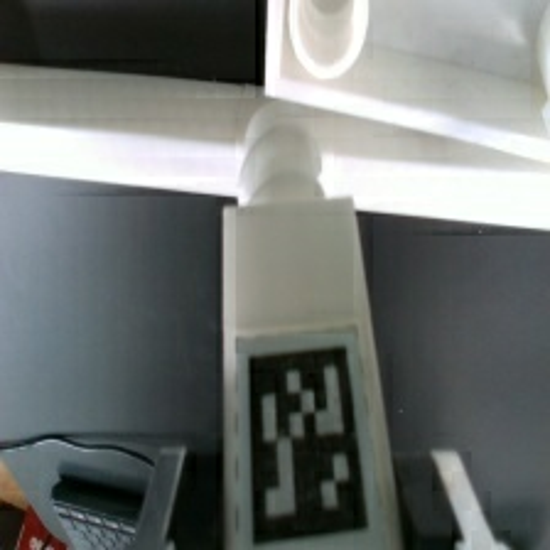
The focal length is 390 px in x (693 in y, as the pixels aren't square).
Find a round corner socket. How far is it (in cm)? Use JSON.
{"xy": [327, 38], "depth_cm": 17.8}
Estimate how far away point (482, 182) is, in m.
0.188
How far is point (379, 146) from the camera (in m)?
0.191
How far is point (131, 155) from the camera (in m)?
0.202
